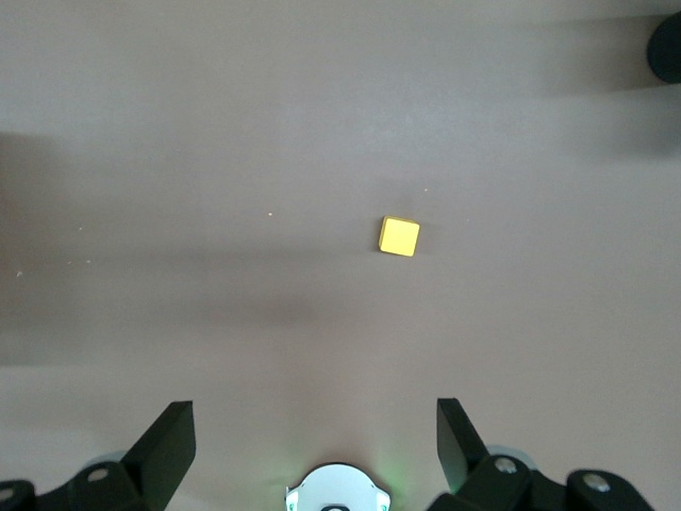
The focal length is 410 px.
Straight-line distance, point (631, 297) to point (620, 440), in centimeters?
26.5 centimeters

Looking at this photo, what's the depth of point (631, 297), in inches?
26.4 inches

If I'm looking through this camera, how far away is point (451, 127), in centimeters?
62.4 centimeters

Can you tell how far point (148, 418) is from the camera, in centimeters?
73.6 centimeters

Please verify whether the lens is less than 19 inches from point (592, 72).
nope

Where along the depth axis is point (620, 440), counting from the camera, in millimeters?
724 millimeters

